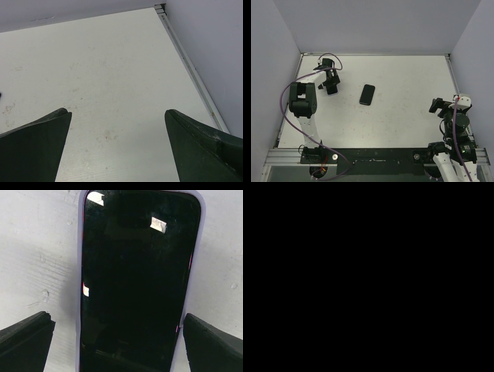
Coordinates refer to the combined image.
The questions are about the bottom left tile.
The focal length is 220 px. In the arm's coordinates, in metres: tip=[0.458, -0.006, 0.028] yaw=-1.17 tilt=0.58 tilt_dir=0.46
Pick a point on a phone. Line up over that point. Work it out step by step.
Phone: pixel (135, 284)
Going straight down, the gripper lands at: (116, 314)
Offset right in the picture ~ 0.013 m
Offset up in the picture ~ 0.023 m
Picture right, in the arm's axes = (cos(yaw), sin(yaw)) = (cos(-1.17), sin(-1.17)) = (0.390, -0.921)
Picture up, in the arm's axes = (-sin(yaw), cos(yaw)) = (0.921, 0.390)
Move = offset right * picture right + offset up * picture up = 0.013 * (0.390, -0.921) + 0.023 * (0.921, 0.390) = (0.026, -0.003) m
New position = tip + move = (0.458, -0.006) + (0.026, -0.003) = (0.484, -0.009) m
Distance to move = sqrt(0.026**2 + (-0.003)**2) = 0.026 m
Lined up before moving (within 0.02 m)? 0.026 >= 0.02, so no
